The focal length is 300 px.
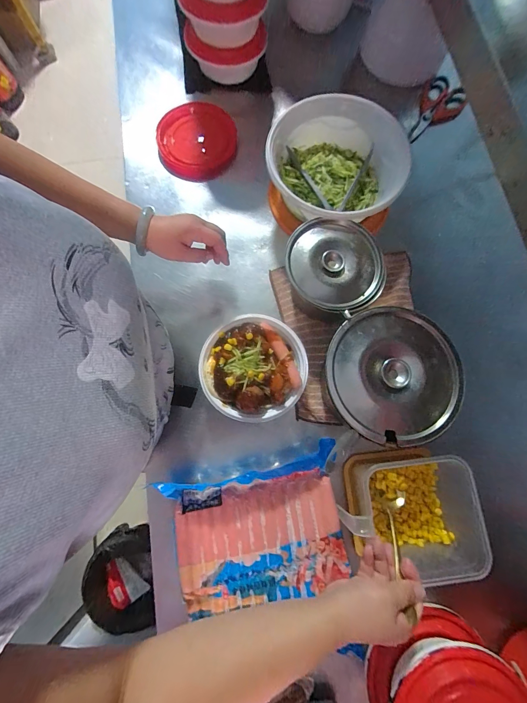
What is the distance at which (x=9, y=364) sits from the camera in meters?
0.188

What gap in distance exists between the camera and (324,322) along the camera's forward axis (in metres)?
0.547

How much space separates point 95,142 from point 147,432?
2.662m

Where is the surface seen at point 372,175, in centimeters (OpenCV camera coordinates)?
(21.0, -33.8, 58.2)

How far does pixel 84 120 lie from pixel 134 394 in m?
2.633

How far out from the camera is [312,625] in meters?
0.297

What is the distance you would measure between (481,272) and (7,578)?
82.4 cm

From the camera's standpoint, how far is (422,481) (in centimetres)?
48.1

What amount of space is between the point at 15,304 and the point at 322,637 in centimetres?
38.7

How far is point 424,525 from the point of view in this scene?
463mm

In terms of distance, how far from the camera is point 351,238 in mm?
498

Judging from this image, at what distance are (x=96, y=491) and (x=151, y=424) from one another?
6.8 centimetres

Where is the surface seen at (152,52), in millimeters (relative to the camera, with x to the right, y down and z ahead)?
(-246, -662, 672)

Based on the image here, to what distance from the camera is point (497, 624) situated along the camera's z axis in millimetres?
486

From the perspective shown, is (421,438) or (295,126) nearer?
(421,438)

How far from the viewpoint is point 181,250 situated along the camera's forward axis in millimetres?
431

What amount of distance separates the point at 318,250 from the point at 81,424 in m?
0.412

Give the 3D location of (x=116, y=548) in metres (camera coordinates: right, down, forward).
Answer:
(-0.495, 0.661, 1.016)

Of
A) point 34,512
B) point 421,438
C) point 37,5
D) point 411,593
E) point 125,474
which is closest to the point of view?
point 34,512

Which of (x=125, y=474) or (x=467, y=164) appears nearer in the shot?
(x=125, y=474)

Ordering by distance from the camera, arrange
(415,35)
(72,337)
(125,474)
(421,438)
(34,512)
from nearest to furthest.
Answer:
1. (34,512)
2. (72,337)
3. (125,474)
4. (421,438)
5. (415,35)

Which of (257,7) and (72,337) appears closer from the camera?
(72,337)

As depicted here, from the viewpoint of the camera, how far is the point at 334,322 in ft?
1.778
